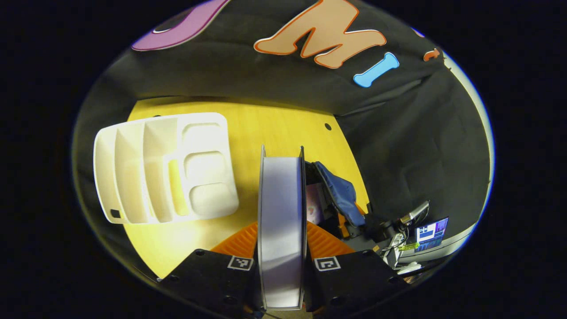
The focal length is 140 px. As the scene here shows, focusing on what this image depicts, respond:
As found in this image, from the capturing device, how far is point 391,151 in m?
0.847

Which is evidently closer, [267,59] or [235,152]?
[267,59]

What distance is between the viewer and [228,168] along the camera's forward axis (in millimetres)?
268

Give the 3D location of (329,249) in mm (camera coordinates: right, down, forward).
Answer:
(33, 73, 81)

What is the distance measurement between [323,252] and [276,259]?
0.037 m

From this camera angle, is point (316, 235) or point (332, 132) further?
point (332, 132)

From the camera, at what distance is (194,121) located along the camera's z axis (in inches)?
9.28

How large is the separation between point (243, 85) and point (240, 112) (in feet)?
0.504

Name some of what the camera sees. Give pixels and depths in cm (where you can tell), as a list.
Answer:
- white bookshelf (164, 168)
- book (281, 222): 10.4 cm
- blue schoolbag (339, 190)
- small lit screen (430, 233)

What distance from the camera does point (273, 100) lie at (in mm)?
518

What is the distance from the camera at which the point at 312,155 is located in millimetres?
600

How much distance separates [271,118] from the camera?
564 millimetres

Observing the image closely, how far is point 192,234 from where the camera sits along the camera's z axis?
0.949ft

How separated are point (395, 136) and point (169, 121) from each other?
3.652ft

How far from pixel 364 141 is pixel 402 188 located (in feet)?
1.869

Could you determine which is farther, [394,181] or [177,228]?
[394,181]

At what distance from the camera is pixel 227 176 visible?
10.55 inches

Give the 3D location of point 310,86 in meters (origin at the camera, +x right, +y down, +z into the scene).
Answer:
(0.100, -0.324, 0.464)
